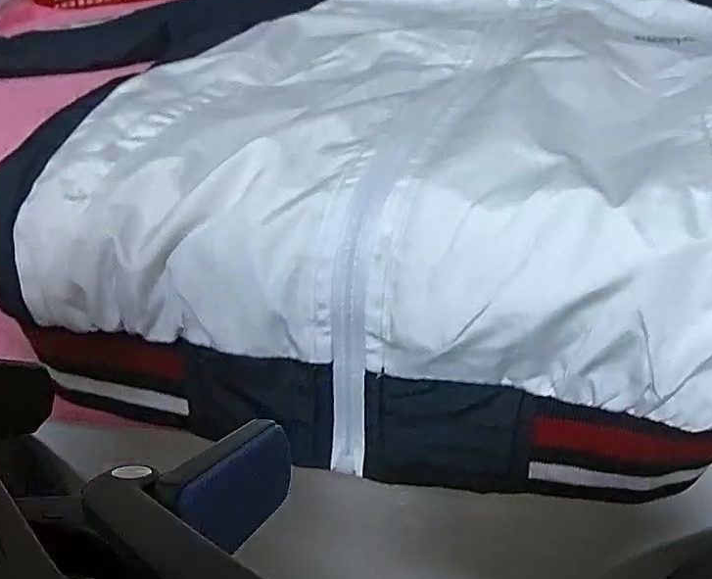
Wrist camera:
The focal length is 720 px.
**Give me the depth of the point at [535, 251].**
Close to 25.0 cm.

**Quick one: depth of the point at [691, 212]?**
Around 24.5 cm.

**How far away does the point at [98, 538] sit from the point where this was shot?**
Roughly 8.2 cm.

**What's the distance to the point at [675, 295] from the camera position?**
Somewhere near 24.1 cm.

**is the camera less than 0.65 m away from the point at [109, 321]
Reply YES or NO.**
YES

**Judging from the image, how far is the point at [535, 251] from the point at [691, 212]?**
Estimated: 6.0 cm.

